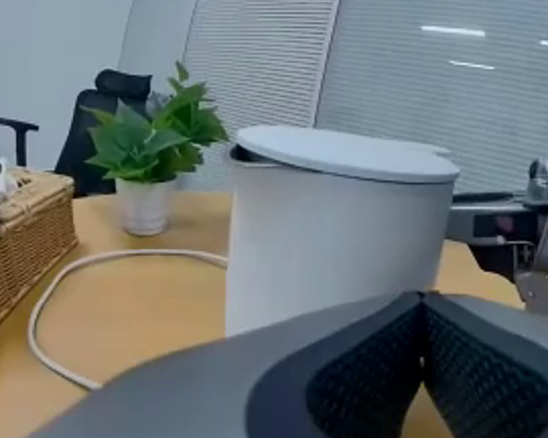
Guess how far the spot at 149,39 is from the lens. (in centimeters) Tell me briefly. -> Roughly 221.6 centimetres.
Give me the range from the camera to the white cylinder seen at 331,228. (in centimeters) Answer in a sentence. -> Its depth is about 13.4 centimetres.
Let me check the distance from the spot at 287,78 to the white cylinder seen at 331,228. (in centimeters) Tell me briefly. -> 135.7 centimetres
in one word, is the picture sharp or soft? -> soft
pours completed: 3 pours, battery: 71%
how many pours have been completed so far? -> 3 pours
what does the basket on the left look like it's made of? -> it looks like woven wicker or rattan.
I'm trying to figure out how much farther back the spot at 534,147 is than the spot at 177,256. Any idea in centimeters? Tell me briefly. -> 14.8 centimetres, approximately.
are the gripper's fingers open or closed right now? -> closed, or nearly so
